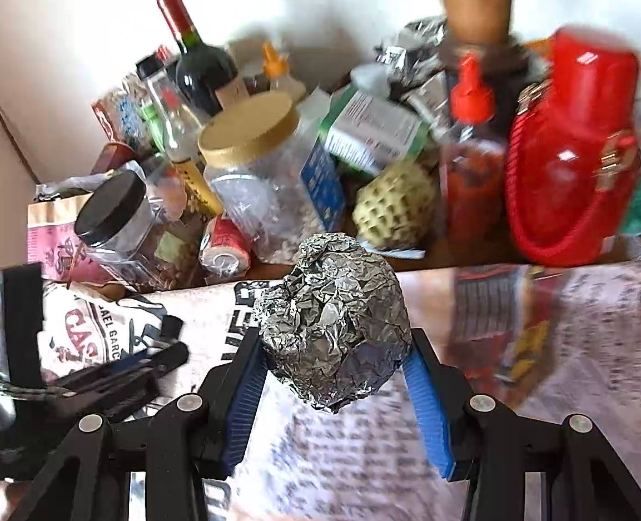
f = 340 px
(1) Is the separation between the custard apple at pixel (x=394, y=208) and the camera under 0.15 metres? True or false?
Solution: False.
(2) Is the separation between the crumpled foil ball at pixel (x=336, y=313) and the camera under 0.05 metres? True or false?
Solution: False.
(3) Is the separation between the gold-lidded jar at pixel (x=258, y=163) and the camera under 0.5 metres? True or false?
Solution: True.
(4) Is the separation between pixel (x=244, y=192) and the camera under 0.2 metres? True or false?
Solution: False.
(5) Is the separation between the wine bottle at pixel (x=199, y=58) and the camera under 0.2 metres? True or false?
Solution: False.
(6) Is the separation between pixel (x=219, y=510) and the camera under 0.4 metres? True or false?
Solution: True.
